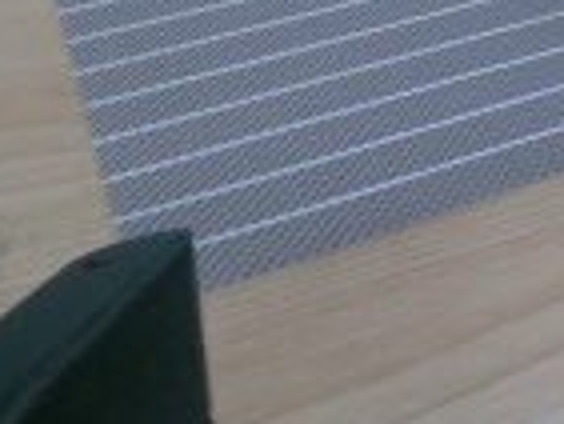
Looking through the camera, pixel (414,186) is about 19.5 centimeters away.
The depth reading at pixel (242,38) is 23.3 centimeters.
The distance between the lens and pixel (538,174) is 19.2 centimeters.
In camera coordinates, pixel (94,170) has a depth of 21.2 centimeters.
